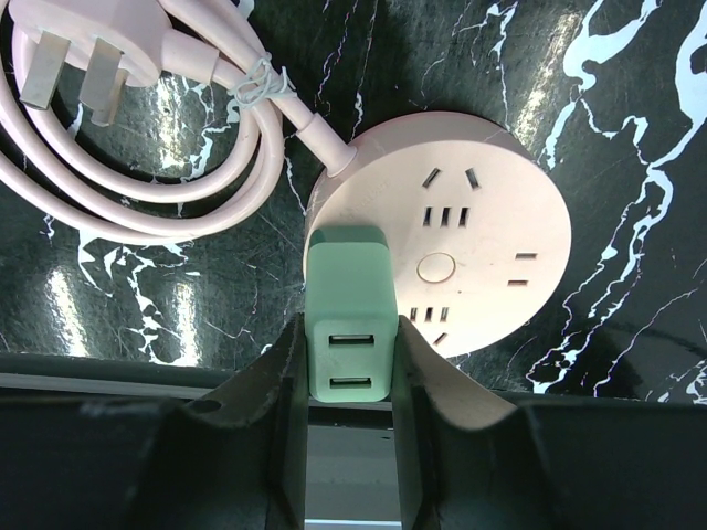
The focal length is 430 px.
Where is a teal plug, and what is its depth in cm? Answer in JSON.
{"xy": [349, 295], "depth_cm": 12.1}
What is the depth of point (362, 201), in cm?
14.4
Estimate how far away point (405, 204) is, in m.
0.14
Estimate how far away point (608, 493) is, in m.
0.03
